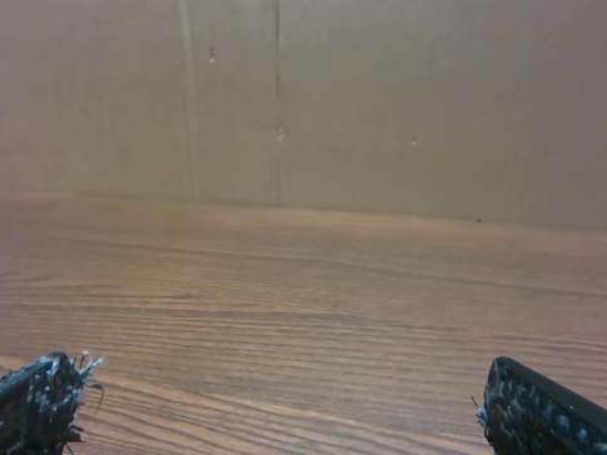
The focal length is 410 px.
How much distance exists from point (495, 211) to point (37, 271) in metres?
0.610

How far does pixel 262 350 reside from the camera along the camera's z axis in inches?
14.25

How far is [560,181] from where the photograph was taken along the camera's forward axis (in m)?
0.562

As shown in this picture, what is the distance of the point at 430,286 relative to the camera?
0.453 metres

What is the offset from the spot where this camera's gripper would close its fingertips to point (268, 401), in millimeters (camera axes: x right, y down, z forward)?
(-23, 98, 218)

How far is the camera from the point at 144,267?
489 mm

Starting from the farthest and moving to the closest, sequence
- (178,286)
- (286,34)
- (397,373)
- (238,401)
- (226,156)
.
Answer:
(226,156) > (286,34) > (178,286) > (397,373) > (238,401)

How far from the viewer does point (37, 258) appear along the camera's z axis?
50.9 cm

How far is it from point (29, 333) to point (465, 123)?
0.565 metres

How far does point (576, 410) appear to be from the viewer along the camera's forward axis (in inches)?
2.74

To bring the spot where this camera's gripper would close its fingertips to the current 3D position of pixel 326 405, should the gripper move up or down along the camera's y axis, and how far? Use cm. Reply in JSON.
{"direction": "down", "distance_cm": 10.0}

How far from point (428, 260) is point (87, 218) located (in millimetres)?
498

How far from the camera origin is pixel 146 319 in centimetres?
39.9

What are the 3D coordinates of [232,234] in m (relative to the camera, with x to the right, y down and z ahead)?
(-0.099, 0.010, 0.565)

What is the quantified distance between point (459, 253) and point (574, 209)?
195 mm

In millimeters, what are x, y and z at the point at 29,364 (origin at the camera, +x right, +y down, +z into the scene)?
(-237, 119, 344)

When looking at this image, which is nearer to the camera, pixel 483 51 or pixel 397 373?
pixel 397 373

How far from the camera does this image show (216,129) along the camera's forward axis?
2.052 feet

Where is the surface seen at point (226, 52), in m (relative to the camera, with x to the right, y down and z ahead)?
(-0.109, -0.249, 0.577)

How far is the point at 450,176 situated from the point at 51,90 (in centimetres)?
64.4

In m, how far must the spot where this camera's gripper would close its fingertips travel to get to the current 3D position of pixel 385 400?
0.249

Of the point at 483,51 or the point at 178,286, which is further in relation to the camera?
the point at 483,51

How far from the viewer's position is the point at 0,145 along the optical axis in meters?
0.715

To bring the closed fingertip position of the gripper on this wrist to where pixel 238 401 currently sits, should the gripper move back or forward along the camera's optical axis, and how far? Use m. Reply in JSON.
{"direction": "forward", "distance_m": 0.217}

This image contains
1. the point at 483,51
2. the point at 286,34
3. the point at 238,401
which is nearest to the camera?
the point at 238,401

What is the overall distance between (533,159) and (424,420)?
16.17 inches

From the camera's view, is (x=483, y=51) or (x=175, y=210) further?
(x=175, y=210)
